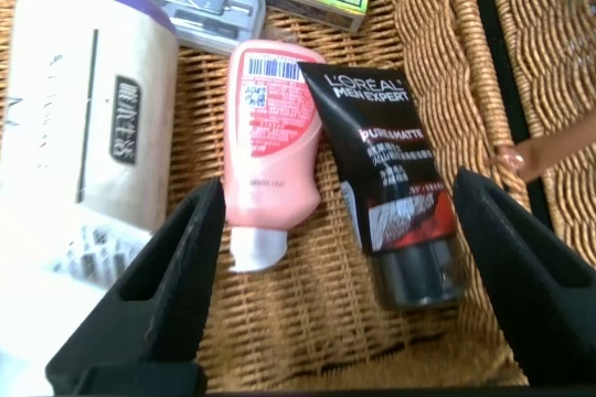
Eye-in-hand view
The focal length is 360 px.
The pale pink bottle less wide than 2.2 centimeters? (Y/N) N
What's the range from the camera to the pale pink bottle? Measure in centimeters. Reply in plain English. It's 17.8 centimeters away.
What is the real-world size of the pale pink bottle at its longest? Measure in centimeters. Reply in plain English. I'd guess 11.4 centimeters.
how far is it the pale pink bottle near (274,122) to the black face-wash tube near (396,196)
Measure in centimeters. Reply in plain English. It's about 7.0 centimeters.
